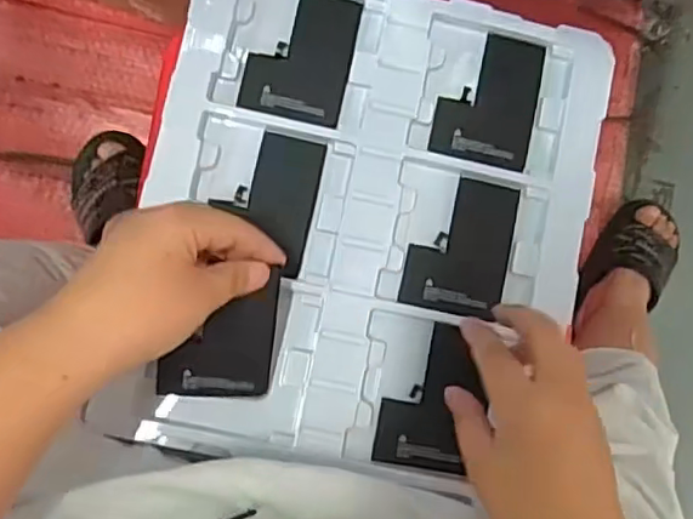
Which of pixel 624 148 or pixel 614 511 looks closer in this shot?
pixel 614 511

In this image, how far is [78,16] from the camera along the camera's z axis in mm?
926

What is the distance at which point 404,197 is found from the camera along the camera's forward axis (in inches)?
18.26

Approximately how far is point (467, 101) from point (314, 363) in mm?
199

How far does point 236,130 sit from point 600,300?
23.91 inches

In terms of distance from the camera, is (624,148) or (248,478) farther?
(624,148)

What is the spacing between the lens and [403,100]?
1.533 ft

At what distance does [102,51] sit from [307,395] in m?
0.687

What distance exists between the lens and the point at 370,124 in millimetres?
466

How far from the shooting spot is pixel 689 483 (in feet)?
3.192

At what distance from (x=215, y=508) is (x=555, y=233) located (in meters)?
0.266

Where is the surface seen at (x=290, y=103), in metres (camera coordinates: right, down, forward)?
(-0.036, -0.101, 0.466)

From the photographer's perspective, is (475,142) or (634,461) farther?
(634,461)

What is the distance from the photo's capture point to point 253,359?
0.426 m

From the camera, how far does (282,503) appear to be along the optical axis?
0.382 meters

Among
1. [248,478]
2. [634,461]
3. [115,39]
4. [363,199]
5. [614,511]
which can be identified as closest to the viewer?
[614,511]

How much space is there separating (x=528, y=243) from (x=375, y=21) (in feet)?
0.582

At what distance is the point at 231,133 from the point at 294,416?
182 mm

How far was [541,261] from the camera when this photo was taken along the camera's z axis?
1.518ft

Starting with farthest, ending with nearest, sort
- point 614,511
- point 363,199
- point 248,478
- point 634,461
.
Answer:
point 634,461 > point 363,199 > point 248,478 > point 614,511

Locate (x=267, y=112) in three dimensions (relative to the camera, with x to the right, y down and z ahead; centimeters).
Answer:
(-5.1, -9.5, 46.6)

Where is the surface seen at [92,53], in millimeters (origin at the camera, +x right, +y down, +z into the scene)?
(-331, -269, 946)

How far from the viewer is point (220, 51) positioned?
1.515 ft
